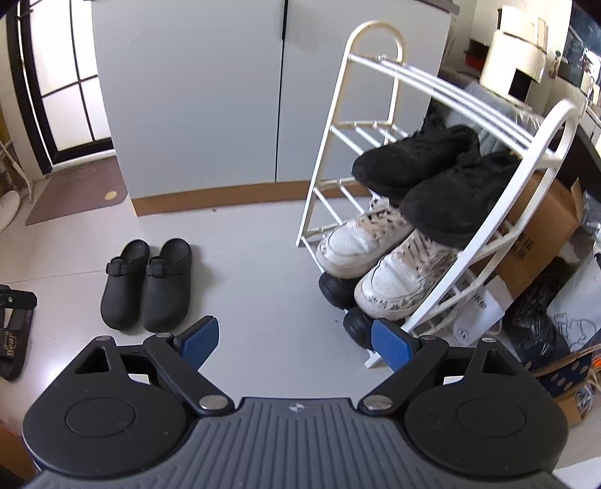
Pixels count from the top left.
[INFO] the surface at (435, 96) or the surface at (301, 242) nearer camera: the surface at (435, 96)
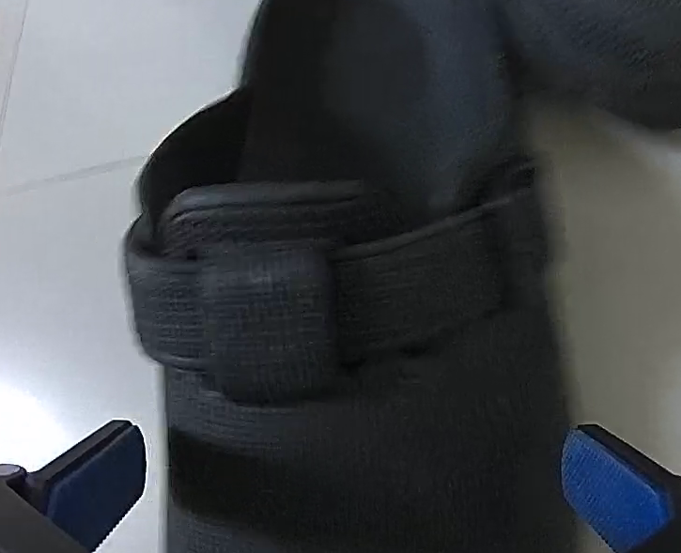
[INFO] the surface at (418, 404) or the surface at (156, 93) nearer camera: the surface at (418, 404)
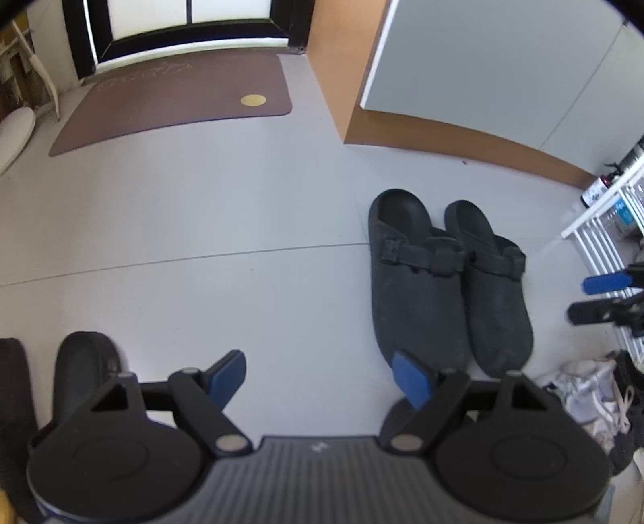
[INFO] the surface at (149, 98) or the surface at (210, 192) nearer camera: the surface at (210, 192)
